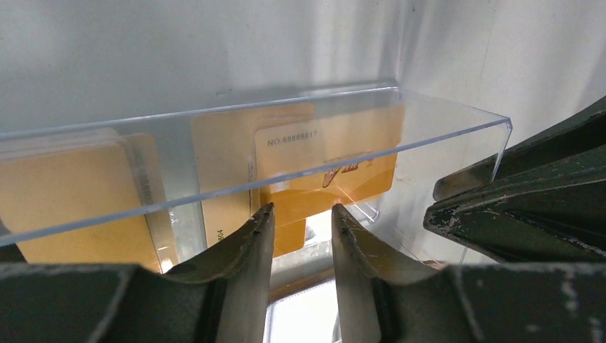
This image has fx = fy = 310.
Hey, which is nearer the camera, pixel (407, 264) or pixel (501, 175)?
pixel (407, 264)
Hey, which is nearer the camera, pixel (399, 244) or pixel (264, 63)?
pixel (264, 63)
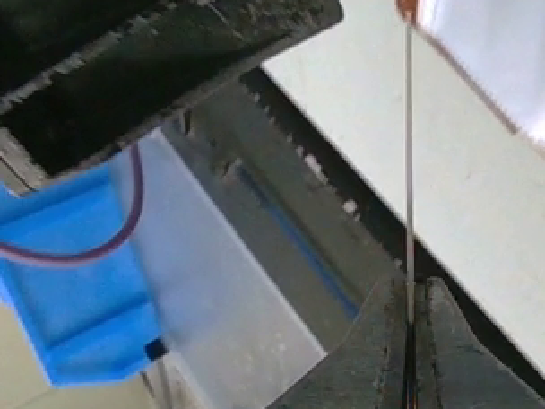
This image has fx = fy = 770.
Hey, which is nearer the camera, pixel (323, 176) or pixel (461, 269)?
pixel (461, 269)
Hey, which is nearer the camera, pixel (248, 101) or pixel (239, 269)?
pixel (248, 101)
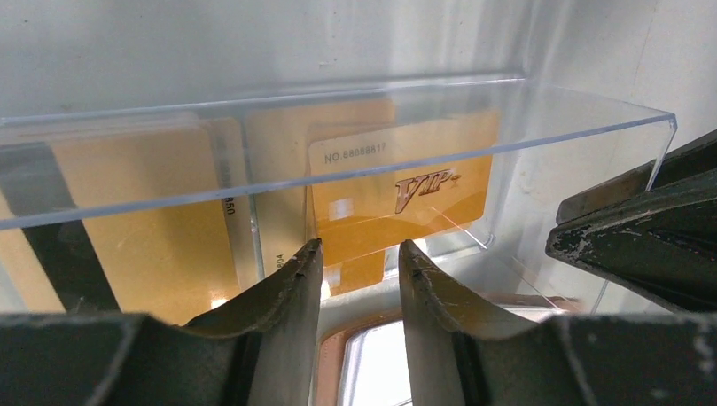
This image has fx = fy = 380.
Hey, which is nearer the camera, pixel (301, 291) or pixel (401, 208)?
pixel (301, 291)
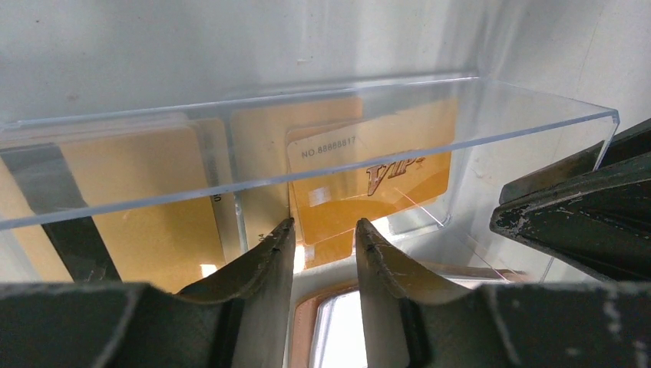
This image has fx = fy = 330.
Hey, which is nearer the camera, pixel (474, 195) or pixel (556, 202)?
pixel (556, 202)
